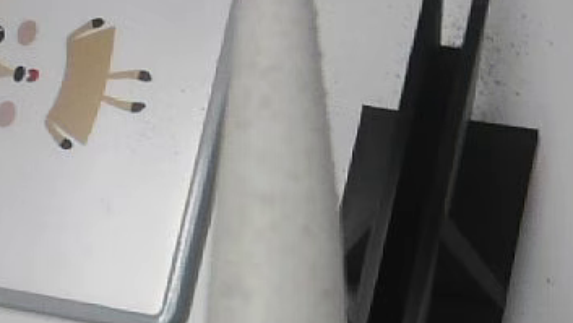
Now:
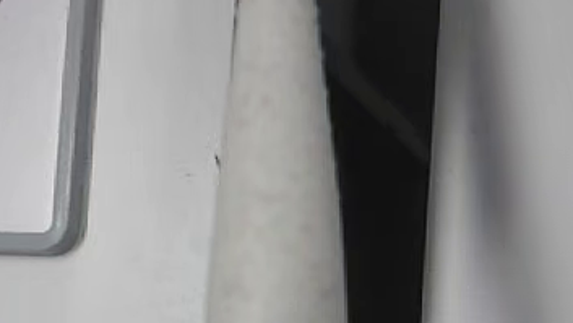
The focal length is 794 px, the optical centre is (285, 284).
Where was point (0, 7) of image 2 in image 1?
[144, 112]
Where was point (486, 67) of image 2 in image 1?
[565, 229]
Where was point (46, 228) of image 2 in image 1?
[155, 310]
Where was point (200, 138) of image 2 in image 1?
hidden
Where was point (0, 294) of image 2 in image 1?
out of view
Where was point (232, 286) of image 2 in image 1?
moved
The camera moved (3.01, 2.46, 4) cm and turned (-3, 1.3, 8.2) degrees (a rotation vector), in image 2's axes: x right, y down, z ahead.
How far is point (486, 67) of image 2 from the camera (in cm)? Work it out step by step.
In image 1: (565, 229)
Lens distortion: small
With the camera's turn undone = (565, 229) rotated by (3, -1.3, -8.2) degrees = (533, 150)
Shift in y = 150 - 67 = 83 px
Pixels from centre = 150 - 284 = -134 px
Depth = (focal length * move down - pixels from centre * move ahead) / shift = (794 * 2.46 - (-134) * 4) / 83 = (1953.24 - (-536)) / 83 = 2489.24 / 83 = 30.0 cm
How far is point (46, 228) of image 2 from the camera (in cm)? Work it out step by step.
In image 1: (155, 310)
Lens distortion: small
With the camera's turn undone = (155, 310) rotated by (3, -1.3, -8.2) degrees = (139, 288)
Shift in x = 139 - 46 = 93 px
Pixels from centre = 139 - 285 = -146 px
Depth = (focal length * move right - pixels from centre * move ahead) / shift = (794 * 3.01 - (-146) * 4) / 93 = (2389.94 - (-584)) / 93 = 2973.94 / 93 = 32.0 cm
